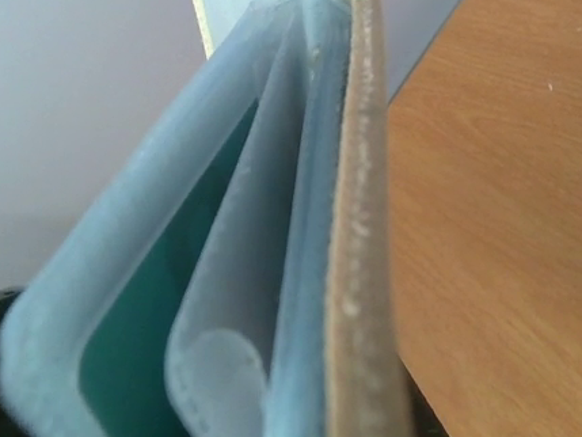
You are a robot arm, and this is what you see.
[INFO] larger camera distance the spot at (44, 244) or the spot at (529, 402): spot at (44, 244)
[INFO] larger camera distance the spot at (453, 338) or the spot at (400, 79): spot at (400, 79)
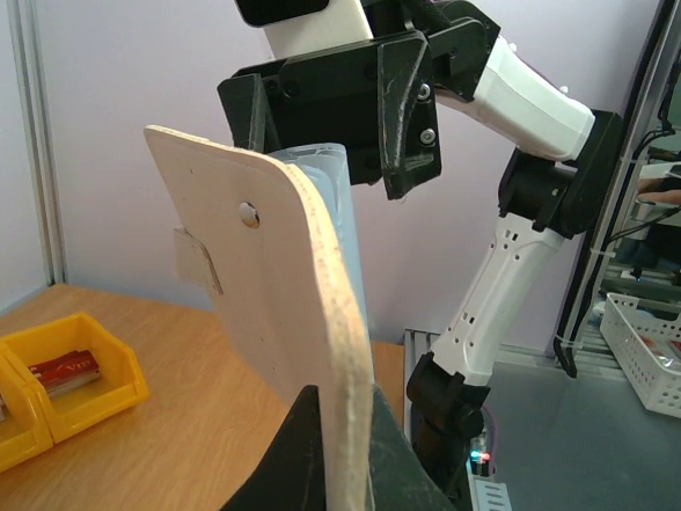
[INFO] larger camera distance the spot at (235, 428) or the spot at (246, 59): spot at (246, 59)
[INFO] larger camera distance the spot at (185, 144) or the spot at (133, 66): spot at (133, 66)
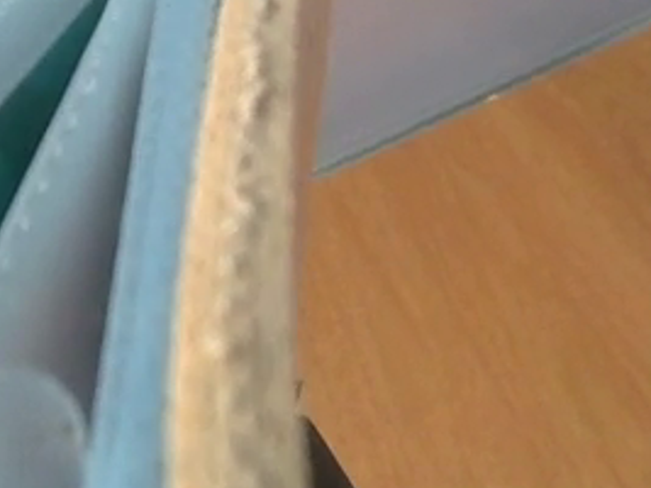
[INFO] larger camera distance the spot at (581, 437) or the spot at (415, 303): spot at (415, 303)
[INFO] larger camera distance the spot at (466, 452) or the spot at (410, 89): spot at (410, 89)
